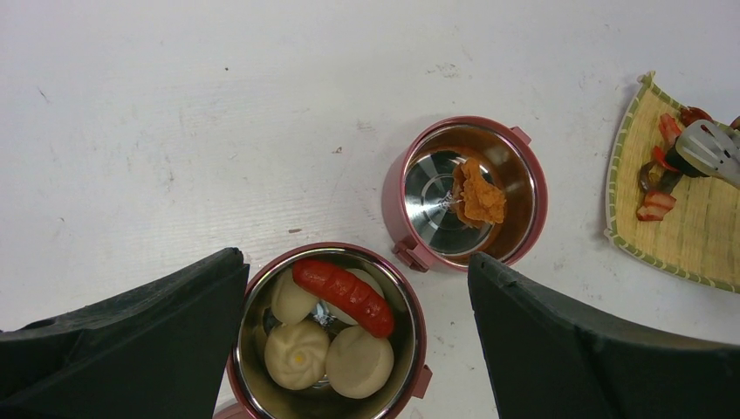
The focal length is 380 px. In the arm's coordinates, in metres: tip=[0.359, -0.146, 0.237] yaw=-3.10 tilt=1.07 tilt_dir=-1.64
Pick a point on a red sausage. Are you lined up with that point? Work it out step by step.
Red sausage: pixel (322, 278)
Where the gripper would land, going straight down: (323, 267)
Offset right in the picture ~ 0.000 m
Offset up in the picture ~ -0.008 m
Picture right, in the arm's axes = (cos(yaw), sin(yaw)) = (cos(-3.10), sin(-3.10)) = (-0.999, -0.042)
Picture up, in the arm's axes = (-sin(yaw), cos(yaw)) = (0.042, -0.999)
Move = offset right * picture right + offset up * picture up = 0.000 * (-0.999, -0.042) + (-0.008) * (0.042, -0.999) = (0.000, 0.008) m
New position = tip + move = (0.359, -0.146) + (0.000, 0.008) = (0.359, -0.138) m
Length of the move = sqrt(0.000**2 + 0.008**2) = 0.008 m
Lined up (within 0.02 m)? 0.008 < 0.02, so yes
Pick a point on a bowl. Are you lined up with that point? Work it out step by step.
Bowl: pixel (461, 139)
Where the gripper would land, going straight down: (323, 267)
Offset right in the picture ~ 0.137 m
Offset up in the picture ~ 0.130 m
Picture right, in the arm's axes = (cos(yaw), sin(yaw)) = (cos(-3.10), sin(-3.10)) = (-0.999, -0.042)
Picture up, in the arm's axes = (-sin(yaw), cos(yaw)) = (0.042, -0.999)
Move = offset right * picture right + offset up * picture up = 0.137 * (-0.999, -0.042) + 0.130 * (0.042, -0.999) = (-0.131, -0.136) m
New position = tip + move = (0.359, -0.146) + (-0.131, -0.136) = (0.228, -0.282) m
Length of the move = sqrt((-0.131)**2 + (-0.136)**2) = 0.189 m
Lined up (within 0.02 m)? 0.189 >= 0.02, so no
